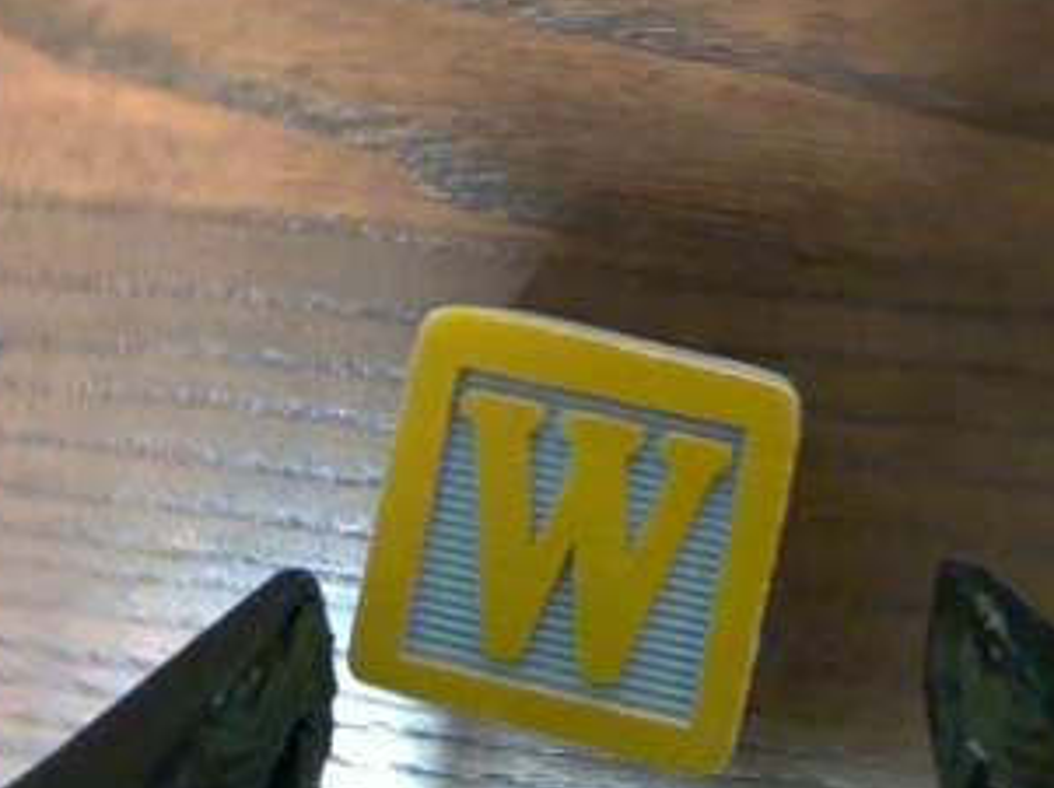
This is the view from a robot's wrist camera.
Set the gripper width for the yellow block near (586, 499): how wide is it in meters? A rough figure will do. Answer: The yellow block near (586, 499) is roughly 0.03 m across.
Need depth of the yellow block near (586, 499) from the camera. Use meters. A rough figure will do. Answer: The distance from the camera to the yellow block near (586, 499) is 0.08 m.
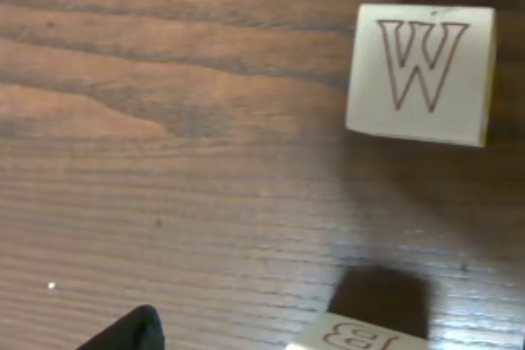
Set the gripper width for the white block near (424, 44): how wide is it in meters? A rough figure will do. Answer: The white block near (424, 44) is roughly 0.03 m across.
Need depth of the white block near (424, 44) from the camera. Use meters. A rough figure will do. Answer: The distance from the camera to the white block near (424, 44) is 0.12 m.
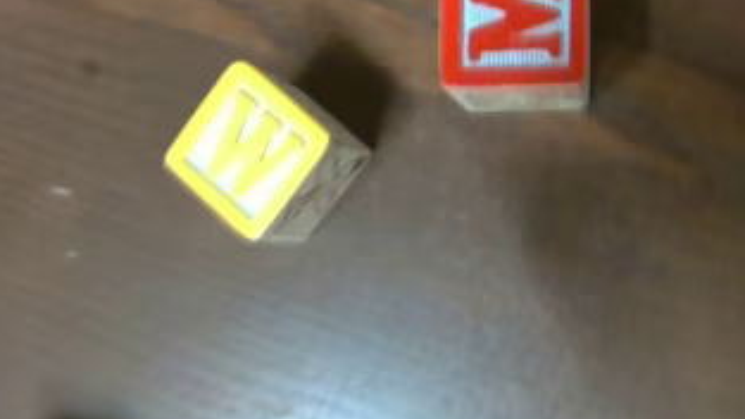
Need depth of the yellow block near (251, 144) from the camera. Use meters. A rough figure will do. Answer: The distance from the camera to the yellow block near (251, 144) is 0.17 m.
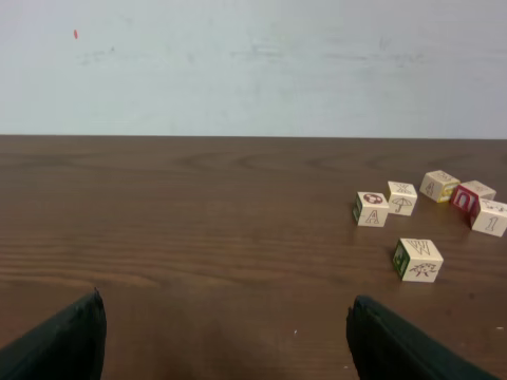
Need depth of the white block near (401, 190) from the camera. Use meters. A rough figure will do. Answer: The distance from the camera to the white block near (401, 190) is 0.42 m.
